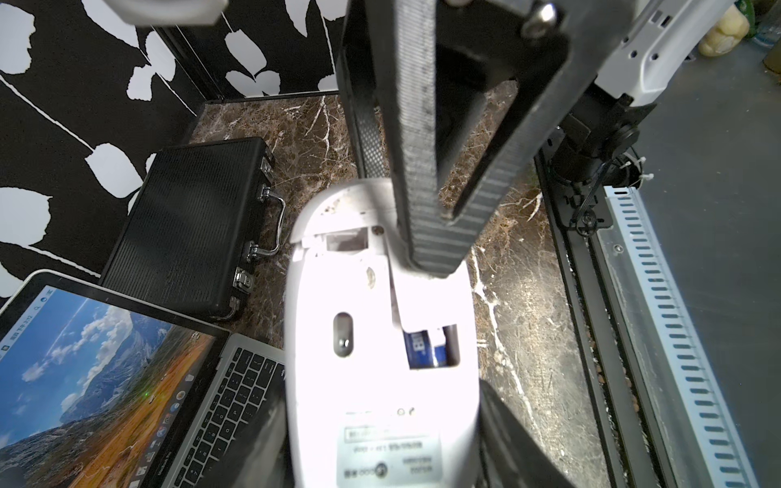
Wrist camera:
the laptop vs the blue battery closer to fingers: The blue battery.
